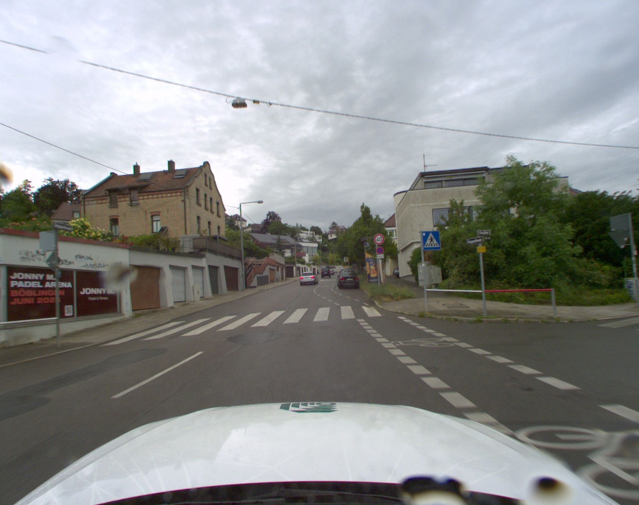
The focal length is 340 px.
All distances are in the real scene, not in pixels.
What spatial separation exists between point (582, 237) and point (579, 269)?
3061 mm

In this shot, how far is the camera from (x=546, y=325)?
399 inches

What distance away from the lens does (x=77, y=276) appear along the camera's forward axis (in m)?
12.7

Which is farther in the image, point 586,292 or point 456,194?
point 456,194

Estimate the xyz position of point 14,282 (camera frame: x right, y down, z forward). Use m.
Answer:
(-9.48, 0.92, 10.17)

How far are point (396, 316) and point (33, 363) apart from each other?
417 inches

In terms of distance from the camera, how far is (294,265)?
7405cm

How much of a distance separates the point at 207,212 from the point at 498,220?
102 ft

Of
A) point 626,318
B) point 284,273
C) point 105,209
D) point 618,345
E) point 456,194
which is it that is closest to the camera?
point 618,345

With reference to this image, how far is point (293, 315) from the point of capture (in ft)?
44.3

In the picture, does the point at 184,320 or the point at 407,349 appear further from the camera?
the point at 184,320

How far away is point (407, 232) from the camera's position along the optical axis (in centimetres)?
3018

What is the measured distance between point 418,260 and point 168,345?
21.2m

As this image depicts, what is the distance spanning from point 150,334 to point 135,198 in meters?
28.4

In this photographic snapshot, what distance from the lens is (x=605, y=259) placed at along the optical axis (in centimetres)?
1988

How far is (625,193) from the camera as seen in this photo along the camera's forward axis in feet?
67.1

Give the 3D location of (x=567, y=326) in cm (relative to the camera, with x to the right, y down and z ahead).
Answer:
(689, 207, 989)

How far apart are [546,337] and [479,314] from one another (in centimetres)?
422

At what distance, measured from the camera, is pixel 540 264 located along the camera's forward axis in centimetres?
1563

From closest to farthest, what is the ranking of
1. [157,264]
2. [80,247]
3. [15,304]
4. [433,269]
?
[15,304] → [80,247] → [157,264] → [433,269]

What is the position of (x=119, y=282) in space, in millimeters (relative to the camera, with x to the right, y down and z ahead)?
(-9111, 1364, 15130)

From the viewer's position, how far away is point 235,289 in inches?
1283

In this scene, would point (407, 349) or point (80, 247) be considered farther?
point (80, 247)
